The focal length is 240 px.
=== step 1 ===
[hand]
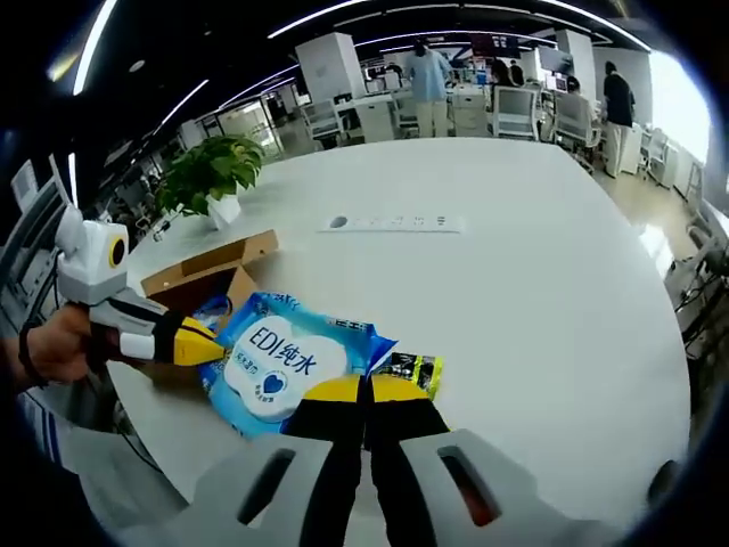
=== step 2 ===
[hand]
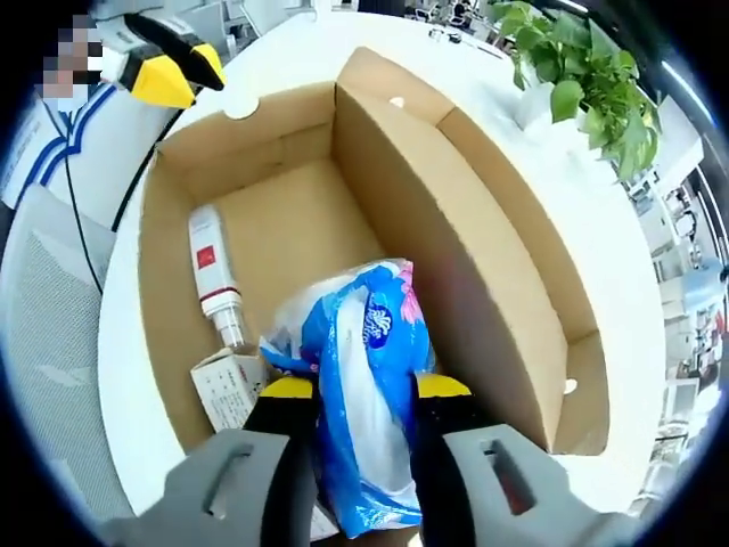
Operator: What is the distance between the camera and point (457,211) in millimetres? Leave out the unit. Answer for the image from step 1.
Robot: 438
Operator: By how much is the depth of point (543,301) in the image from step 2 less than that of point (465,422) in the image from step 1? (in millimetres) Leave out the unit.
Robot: 31
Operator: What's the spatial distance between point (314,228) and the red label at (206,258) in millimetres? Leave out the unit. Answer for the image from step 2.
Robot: 91
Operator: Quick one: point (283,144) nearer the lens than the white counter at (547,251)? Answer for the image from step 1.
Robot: No.
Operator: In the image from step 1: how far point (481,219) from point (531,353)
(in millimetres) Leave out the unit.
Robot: 268
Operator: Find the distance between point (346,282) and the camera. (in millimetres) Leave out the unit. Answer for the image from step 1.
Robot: 374
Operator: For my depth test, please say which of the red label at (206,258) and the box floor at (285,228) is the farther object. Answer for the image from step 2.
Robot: box floor
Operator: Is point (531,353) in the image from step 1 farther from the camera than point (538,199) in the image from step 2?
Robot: Yes.
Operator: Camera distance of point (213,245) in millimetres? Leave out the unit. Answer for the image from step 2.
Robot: 149
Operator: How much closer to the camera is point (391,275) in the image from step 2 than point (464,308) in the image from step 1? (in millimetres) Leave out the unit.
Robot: 189
